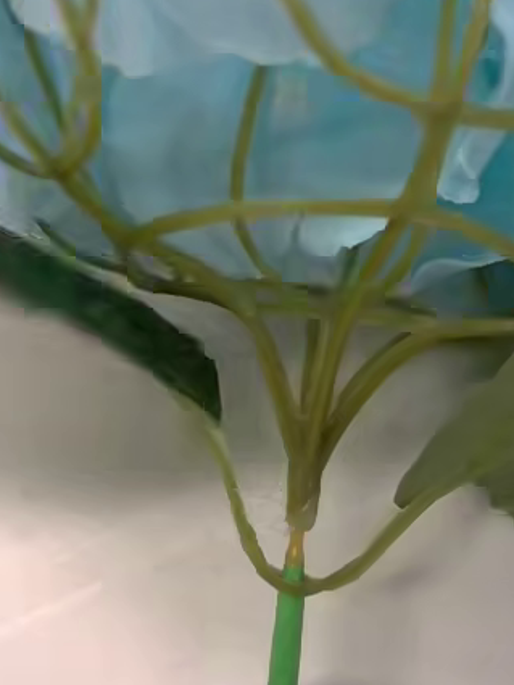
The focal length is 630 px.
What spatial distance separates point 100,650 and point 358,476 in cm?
6.5

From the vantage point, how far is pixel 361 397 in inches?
4.56

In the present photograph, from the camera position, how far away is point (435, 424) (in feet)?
0.383

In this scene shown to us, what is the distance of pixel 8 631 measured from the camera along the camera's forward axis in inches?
5.10

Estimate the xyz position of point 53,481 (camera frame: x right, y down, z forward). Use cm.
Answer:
(-4.2, 2.9, 13.0)

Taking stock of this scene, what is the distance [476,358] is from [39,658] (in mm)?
108

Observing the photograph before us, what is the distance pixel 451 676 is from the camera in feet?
0.380

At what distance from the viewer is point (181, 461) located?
0.126m

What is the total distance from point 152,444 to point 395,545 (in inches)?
2.06

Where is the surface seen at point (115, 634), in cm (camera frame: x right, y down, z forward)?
(-3.0, 6.1, 12.6)

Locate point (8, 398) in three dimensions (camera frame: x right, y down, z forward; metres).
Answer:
(-0.052, 0.012, 0.132)

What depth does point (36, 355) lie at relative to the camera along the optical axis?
0.433ft

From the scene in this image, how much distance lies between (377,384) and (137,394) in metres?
0.048

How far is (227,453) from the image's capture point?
124 mm

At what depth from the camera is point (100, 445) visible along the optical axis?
12.9 cm

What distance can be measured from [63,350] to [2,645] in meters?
0.064

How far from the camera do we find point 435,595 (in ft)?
0.385

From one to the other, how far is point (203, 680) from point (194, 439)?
0.164 feet
